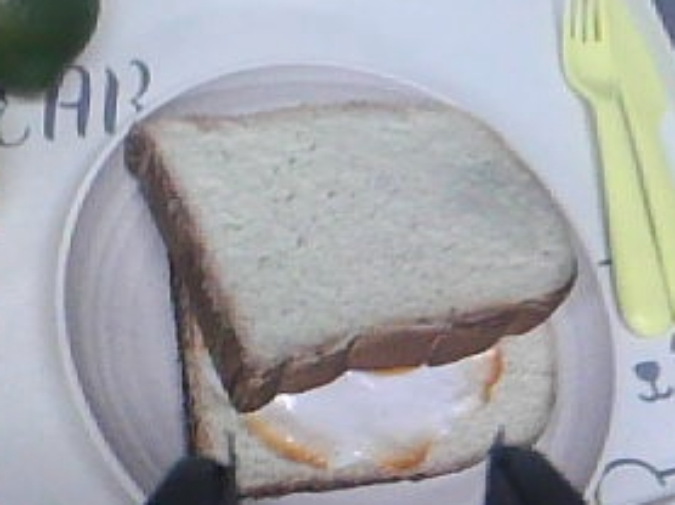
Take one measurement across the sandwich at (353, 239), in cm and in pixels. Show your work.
Real span ≈ 13.3 cm
Edge pixels: (339, 104), (380, 481)
Span in the image = sqrt((380 - 339)^2 + (481 - 104)^2) = 379 px
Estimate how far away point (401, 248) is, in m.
0.39
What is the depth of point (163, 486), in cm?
10.9
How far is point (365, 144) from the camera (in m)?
0.42
